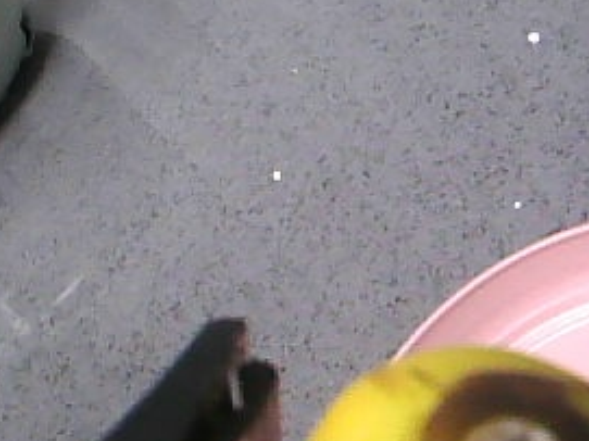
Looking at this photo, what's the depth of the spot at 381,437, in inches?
The camera is 3 in from the spot at 381,437.
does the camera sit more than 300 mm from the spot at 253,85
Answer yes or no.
yes
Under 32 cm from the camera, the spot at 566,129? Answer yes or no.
no
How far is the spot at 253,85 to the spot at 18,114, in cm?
Roughly 24 cm in a straight line.
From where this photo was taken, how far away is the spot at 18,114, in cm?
78 cm, roughly.
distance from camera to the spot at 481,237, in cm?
Estimated at 43 cm.
